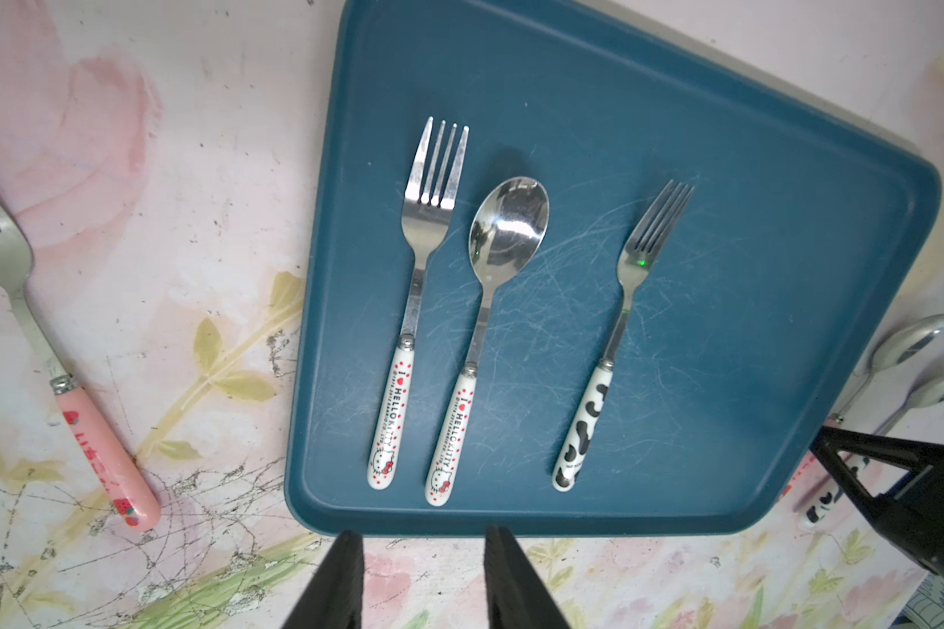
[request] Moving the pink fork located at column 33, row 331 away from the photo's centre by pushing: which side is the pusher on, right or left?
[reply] Right
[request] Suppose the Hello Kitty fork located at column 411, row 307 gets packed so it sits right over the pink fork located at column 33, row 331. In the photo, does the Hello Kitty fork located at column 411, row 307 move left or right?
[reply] Left
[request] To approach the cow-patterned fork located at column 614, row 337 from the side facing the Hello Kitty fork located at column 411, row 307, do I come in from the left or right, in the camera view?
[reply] Left
